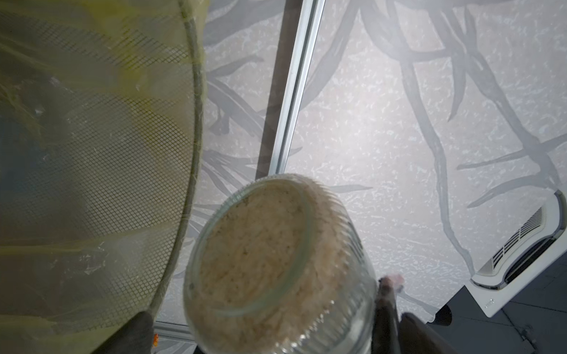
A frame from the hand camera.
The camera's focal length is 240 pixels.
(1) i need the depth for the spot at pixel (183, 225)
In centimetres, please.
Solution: Close to 25.8 centimetres.
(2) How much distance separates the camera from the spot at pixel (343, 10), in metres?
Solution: Looks like 0.362 metres.
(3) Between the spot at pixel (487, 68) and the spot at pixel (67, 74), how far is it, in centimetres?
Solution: They're about 54.6 centimetres apart.
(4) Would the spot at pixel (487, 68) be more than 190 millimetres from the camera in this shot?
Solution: yes
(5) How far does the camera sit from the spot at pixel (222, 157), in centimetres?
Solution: The camera is 48.8 centimetres from the spot at pixel (222, 157).
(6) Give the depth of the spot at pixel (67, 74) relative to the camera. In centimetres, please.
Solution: That's 20.9 centimetres.
